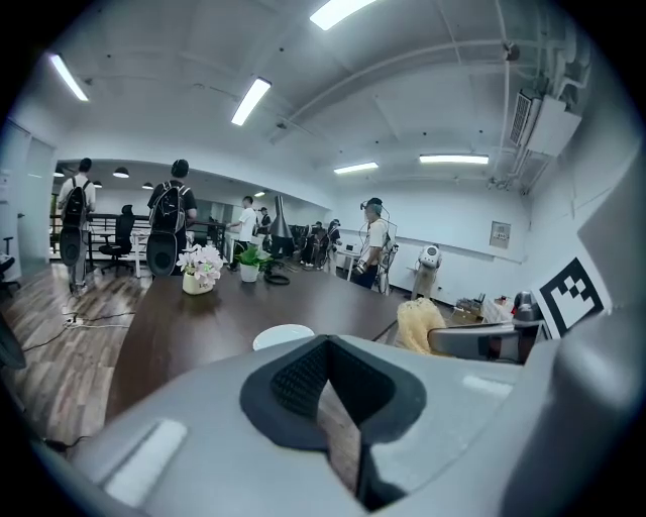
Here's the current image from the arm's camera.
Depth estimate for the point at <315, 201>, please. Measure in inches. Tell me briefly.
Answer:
Measured from the camera, the point at <315, 201> is 190.5 inches away.
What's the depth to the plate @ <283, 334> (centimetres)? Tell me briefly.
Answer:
The plate @ <283, 334> appears at a camera distance of 39.0 centimetres.
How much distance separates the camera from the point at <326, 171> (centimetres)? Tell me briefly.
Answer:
From the viewpoint of this photo, the point at <326, 171> is 446.6 centimetres away.
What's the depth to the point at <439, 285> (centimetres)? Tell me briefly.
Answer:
The point at <439, 285> is at a depth of 310.1 centimetres.
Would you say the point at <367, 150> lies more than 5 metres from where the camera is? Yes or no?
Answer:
No
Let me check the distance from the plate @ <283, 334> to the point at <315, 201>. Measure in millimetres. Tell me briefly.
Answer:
distance from the plate @ <283, 334> to the point at <315, 201> is roughly 4947 millimetres
